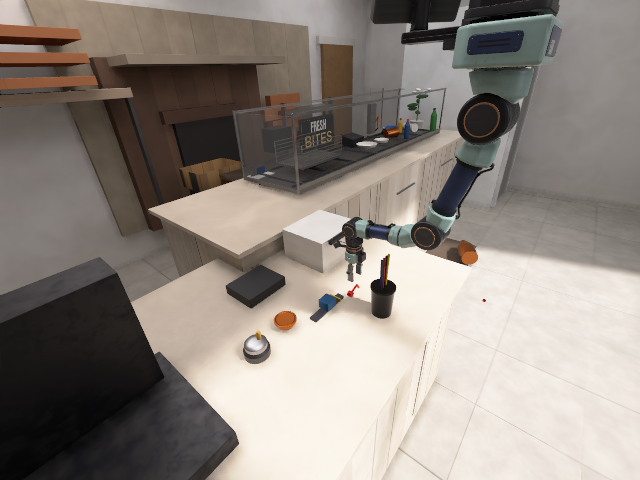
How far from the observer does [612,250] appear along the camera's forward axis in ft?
10.349

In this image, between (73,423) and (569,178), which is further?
(569,178)

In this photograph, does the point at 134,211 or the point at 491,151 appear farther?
the point at 134,211

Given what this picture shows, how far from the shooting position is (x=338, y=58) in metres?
4.822

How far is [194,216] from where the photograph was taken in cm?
188.7

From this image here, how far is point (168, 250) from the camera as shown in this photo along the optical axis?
3.535 m

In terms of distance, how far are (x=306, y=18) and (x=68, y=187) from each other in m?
3.717

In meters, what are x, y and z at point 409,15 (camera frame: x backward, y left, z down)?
(-0.746, -0.224, -0.562)

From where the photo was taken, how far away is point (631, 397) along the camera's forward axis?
1.774 metres

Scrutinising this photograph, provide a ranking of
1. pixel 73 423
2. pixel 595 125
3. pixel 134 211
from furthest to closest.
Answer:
pixel 595 125, pixel 134 211, pixel 73 423

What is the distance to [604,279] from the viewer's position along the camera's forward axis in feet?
8.994

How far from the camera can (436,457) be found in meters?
1.541

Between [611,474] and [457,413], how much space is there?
2.271 ft

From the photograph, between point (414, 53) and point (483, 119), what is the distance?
4.140 m

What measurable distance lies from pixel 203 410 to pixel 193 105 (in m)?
3.135

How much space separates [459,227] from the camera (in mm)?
3747

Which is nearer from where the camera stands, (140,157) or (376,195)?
(376,195)

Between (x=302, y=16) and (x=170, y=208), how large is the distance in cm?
369.7

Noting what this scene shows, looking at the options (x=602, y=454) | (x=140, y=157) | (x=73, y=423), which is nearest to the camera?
(x=73, y=423)

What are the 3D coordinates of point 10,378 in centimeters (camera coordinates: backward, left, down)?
(-66.0, 68.6, 30.7)

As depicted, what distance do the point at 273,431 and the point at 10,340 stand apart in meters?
0.672

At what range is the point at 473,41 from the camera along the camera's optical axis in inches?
24.08

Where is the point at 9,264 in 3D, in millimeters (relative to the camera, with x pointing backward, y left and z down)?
(-2545, 2653, 209)
